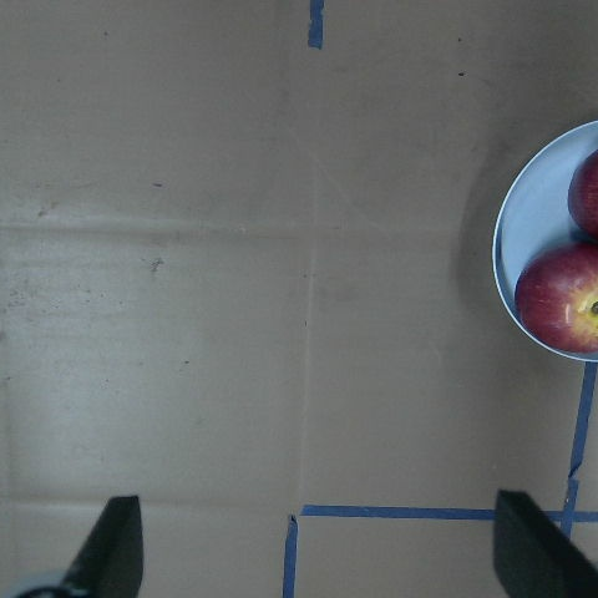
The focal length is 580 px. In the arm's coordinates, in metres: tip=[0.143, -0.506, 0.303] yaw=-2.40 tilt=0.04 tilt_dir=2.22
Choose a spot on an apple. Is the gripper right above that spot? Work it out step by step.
Apple: at (581, 292)
Spot straight below the gripper: (289, 320)
Gap right in the image ≈ 0.196 m
Gap up in the image ≈ 0.027 m
Image right, in the arm's axes = (cos(yaw), sin(yaw)) = (cos(-2.40), sin(-2.40)) = (-0.737, -0.675)
Image up, in the arm's axes = (-sin(yaw), cos(yaw)) = (0.675, -0.737)
Move = gap right × image right + gap up × image up = 0.196 × (-0.737, -0.675) + 0.027 × (0.675, -0.737) = (-0.126, -0.152) m
New position = tip + move = (0.143, -0.506) + (-0.126, -0.152) = (0.017, -0.658) m
Length of the move = √((-0.126)² + (-0.152)²) = 0.197 m
Lined up (within 0.02 m)? 0.197 ≥ 0.02, so no
